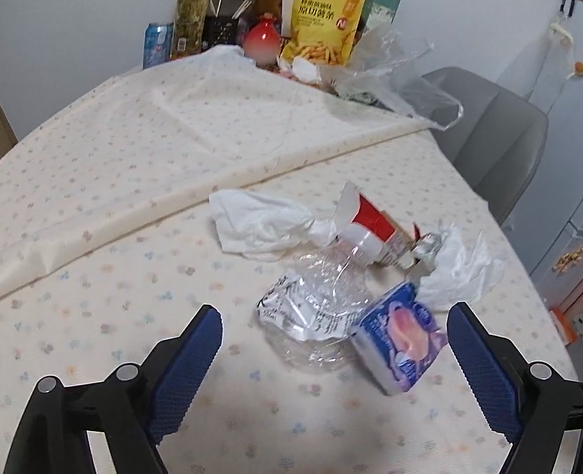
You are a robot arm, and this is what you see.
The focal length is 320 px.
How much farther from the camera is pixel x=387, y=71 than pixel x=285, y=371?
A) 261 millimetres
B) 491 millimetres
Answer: A)
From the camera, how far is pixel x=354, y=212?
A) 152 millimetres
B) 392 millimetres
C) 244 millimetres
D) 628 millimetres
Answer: C)
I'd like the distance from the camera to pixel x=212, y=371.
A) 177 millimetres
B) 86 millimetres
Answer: A)
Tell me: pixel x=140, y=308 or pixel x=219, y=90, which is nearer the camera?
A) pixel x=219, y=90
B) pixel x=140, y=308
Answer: B)
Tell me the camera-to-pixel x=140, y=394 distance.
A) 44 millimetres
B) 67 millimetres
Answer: B)
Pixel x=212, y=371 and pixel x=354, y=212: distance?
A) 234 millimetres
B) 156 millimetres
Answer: B)
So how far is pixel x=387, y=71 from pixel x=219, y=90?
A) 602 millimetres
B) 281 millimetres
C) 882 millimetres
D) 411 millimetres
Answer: B)
